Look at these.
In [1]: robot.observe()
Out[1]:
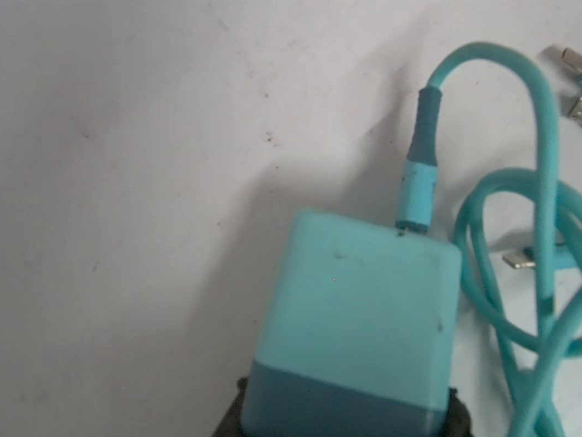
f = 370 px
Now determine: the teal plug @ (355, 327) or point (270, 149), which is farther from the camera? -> point (270, 149)
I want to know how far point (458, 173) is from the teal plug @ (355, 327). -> around 2.2 inches
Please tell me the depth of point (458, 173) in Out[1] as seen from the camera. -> around 4.1 inches
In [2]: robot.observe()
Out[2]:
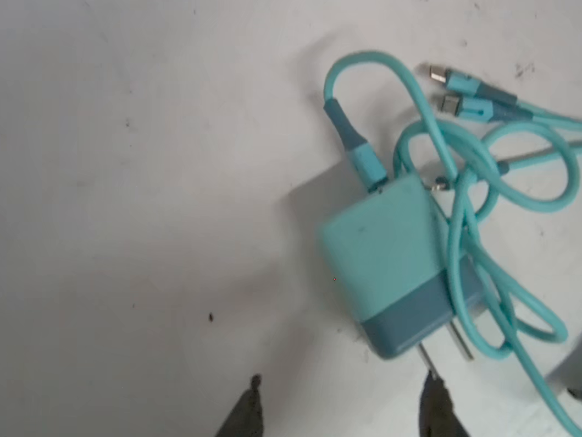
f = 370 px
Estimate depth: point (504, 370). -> around 5.2 inches
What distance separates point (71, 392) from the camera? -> around 5.5 inches
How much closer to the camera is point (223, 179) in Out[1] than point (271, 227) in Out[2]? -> 1.3 inches
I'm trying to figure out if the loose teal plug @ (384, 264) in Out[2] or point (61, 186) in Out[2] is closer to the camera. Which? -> the loose teal plug @ (384, 264) in Out[2]
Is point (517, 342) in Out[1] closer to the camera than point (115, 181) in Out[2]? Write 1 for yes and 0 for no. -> 1
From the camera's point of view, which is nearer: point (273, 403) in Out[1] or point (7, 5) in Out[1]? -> point (273, 403) in Out[1]
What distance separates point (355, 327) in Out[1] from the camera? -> around 3.0 inches
